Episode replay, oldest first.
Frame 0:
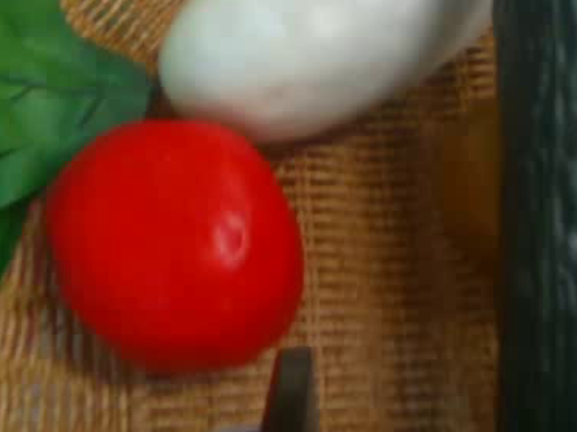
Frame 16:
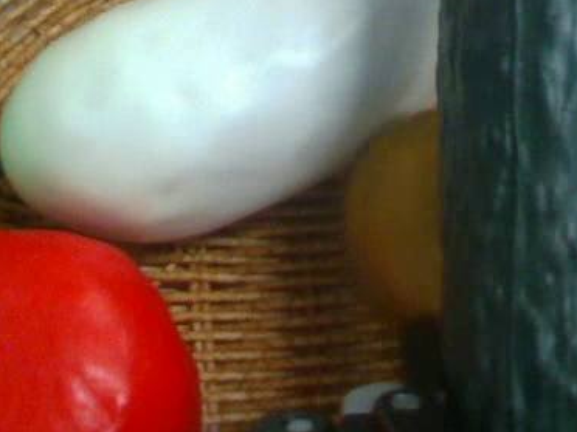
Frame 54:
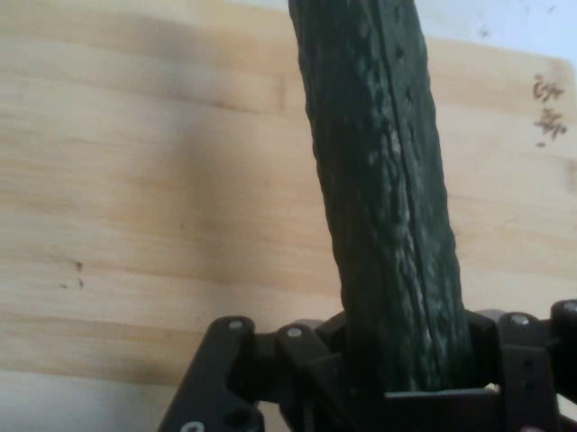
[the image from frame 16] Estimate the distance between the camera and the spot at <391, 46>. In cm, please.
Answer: ~21.7 centimeters
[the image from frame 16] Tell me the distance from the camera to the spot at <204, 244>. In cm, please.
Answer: ~25.5 centimeters
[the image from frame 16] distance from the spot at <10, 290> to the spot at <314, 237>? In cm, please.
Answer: ~9.3 centimeters
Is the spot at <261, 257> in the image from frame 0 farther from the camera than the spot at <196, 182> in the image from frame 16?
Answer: yep
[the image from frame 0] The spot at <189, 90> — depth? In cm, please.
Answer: ~28.5 centimeters
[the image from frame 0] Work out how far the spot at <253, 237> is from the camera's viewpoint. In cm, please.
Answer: ~25.7 centimeters
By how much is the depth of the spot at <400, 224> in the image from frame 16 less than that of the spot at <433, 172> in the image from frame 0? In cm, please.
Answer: 10.9 centimeters
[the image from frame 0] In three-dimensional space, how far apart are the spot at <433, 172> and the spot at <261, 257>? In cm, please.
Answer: ~8.4 centimeters
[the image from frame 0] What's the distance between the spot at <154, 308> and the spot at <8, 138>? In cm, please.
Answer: ~6.9 centimeters
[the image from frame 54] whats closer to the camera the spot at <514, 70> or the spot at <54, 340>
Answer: the spot at <54, 340>
